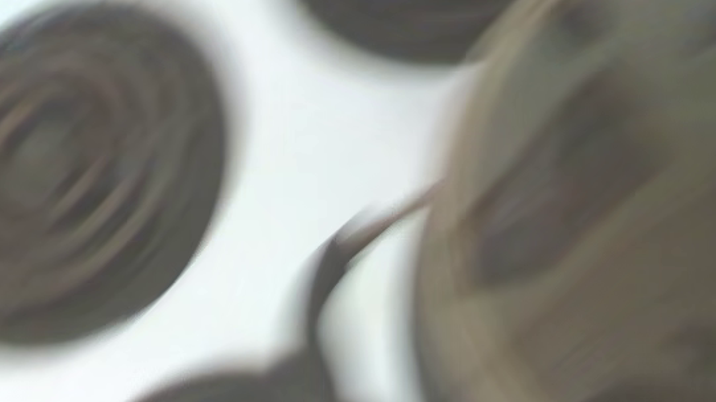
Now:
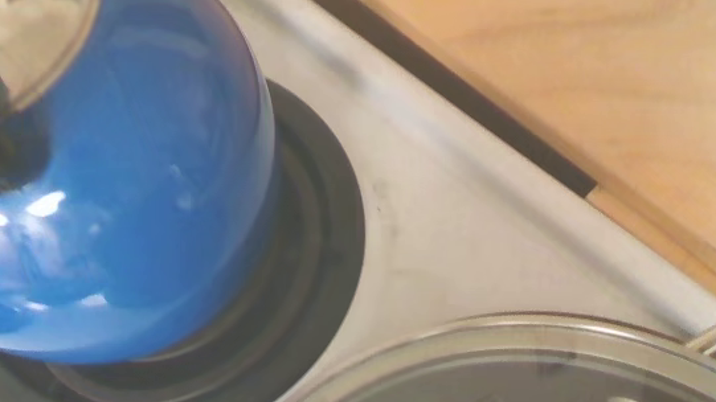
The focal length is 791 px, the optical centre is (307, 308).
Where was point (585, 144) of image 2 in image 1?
out of view
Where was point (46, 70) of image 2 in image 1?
out of view
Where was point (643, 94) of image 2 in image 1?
out of view
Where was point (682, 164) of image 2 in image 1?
out of view
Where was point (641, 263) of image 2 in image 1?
out of view
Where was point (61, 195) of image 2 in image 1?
out of view
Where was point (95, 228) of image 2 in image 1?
out of view
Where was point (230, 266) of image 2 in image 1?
out of view
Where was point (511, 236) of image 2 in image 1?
out of view
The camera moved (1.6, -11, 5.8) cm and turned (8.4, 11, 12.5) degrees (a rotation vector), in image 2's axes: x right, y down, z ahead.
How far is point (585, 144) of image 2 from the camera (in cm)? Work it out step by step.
Same point in image 1: out of view, so can't triangulate
Depth ≈ 36.7 cm
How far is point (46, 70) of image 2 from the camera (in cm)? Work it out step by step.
Same point in image 1: out of view, so can't triangulate
Depth ≈ 23.8 cm
